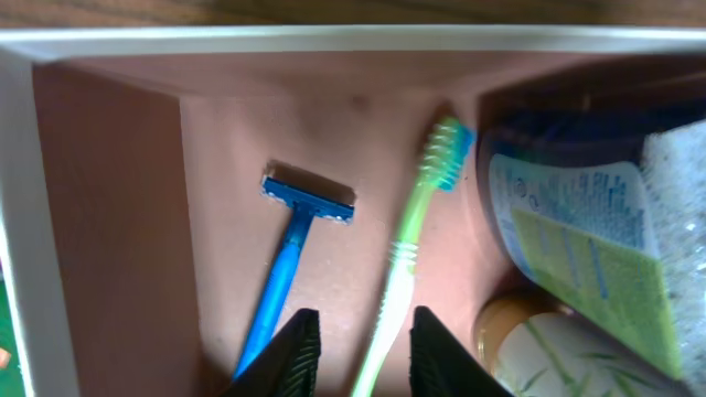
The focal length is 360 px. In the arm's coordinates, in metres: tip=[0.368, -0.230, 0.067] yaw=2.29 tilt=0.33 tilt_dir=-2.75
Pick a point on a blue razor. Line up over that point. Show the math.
Blue razor: pixel (310, 205)
Where the gripper would land: (335, 248)
Error right in the picture ≈ -0.012 m
Error up in the picture ≈ 0.021 m
Picture right, in the arm's axes = (cos(yaw), sin(yaw)) = (cos(2.29), sin(2.29)) = (-0.659, 0.752)
Picture up, in the arm's axes = (-sin(yaw), cos(yaw)) = (-0.752, -0.659)
Move = error right * picture right + error up * picture up = -0.012 * (-0.659, 0.752) + 0.021 * (-0.752, -0.659) = (-0.008, -0.023) m
New position = tip + move = (0.368, -0.230) + (-0.008, -0.023) = (0.360, -0.253) m
Length of the move = sqrt((-0.008)^2 + (-0.023)^2) = 0.024 m
Lined up before moving (within 0.02 m)? 0.024 >= 0.02, so no
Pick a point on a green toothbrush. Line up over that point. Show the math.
Green toothbrush: pixel (452, 138)
Where the gripper would land: (335, 248)
Error right in the picture ≈ 0.052 m
Error up in the picture ≈ 0.052 m
Picture right, in the arm's axes = (cos(yaw), sin(yaw)) = (cos(2.29), sin(2.29)) = (-0.659, 0.752)
Picture up, in the arm's axes = (-sin(yaw), cos(yaw)) = (-0.752, -0.659)
Move = error right * picture right + error up * picture up = 0.052 * (-0.659, 0.752) + 0.052 * (-0.752, -0.659) = (-0.073, 0.005) m
New position = tip + move = (0.368, -0.230) + (-0.073, 0.005) = (0.295, -0.225) m
Length of the move = sqrt((-0.073)^2 + 0.005^2) = 0.073 m
Lined up before moving (within 0.02 m)? 0.073 >= 0.02, so no
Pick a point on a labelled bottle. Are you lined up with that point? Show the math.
Labelled bottle: pixel (547, 354)
Where the gripper would land: (335, 248)
Error right in the picture ≈ 0.079 m
Error up in the picture ≈ -0.032 m
Picture right, in the arm's axes = (cos(yaw), sin(yaw)) = (cos(2.29), sin(2.29)) = (-0.659, 0.752)
Picture up, in the arm's axes = (-sin(yaw), cos(yaw)) = (-0.752, -0.659)
Move = error right * picture right + error up * picture up = 0.079 * (-0.659, 0.752) + (-0.032) * (-0.752, -0.659) = (-0.028, 0.080) m
New position = tip + move = (0.368, -0.230) + (-0.028, 0.080) = (0.340, -0.150) m
Length of the move = sqrt((-0.028)^2 + 0.080^2) = 0.085 m
Lined up (within 0.02 m)? 0.085 >= 0.02, so no
